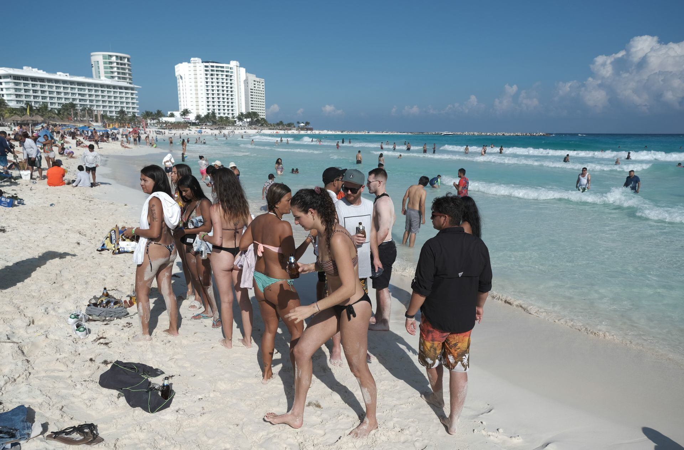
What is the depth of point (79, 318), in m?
4.578
